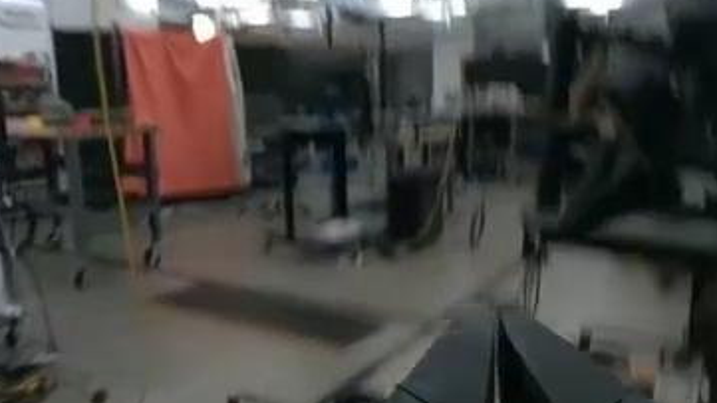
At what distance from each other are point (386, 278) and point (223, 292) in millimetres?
982

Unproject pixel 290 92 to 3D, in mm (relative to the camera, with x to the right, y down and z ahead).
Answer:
(-450, -755, 4587)

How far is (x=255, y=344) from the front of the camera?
3.16m

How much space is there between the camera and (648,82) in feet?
1.50

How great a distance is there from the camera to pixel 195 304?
146.39 inches

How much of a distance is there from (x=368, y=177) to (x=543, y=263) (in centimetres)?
404.0

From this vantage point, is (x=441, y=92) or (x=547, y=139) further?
(x=441, y=92)

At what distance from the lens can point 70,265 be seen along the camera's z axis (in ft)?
14.82

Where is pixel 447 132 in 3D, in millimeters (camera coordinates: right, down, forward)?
(773, -589, 5453)

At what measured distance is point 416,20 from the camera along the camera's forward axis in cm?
529.2

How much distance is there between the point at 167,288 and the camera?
4.01m

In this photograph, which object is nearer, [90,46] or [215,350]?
[215,350]

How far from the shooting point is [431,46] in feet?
17.48

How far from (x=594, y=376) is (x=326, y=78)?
15.178 ft

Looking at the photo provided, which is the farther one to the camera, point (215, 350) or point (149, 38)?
point (149, 38)

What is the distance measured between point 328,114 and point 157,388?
8.036 feet

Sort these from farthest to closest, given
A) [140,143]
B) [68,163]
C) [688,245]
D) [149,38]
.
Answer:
[149,38]
[140,143]
[68,163]
[688,245]

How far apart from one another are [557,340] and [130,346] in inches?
132.91

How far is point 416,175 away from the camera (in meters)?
4.70

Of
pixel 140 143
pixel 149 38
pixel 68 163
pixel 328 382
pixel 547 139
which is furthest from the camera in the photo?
pixel 149 38

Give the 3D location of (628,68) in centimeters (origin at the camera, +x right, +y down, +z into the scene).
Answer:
(20.2, -10.0, 46.3)

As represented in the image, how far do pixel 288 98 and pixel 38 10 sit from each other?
6.237 ft

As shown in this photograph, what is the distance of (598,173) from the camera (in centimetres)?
48.9
